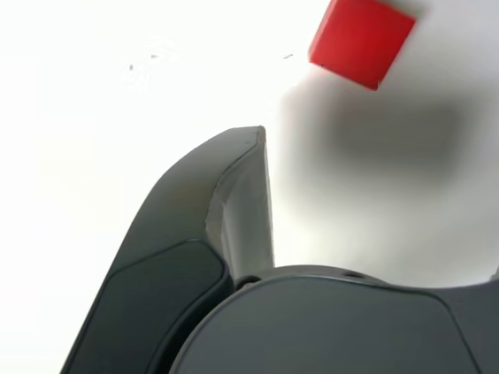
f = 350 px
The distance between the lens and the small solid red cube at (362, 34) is 19.0 cm.
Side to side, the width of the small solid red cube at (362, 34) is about 4.6 cm.
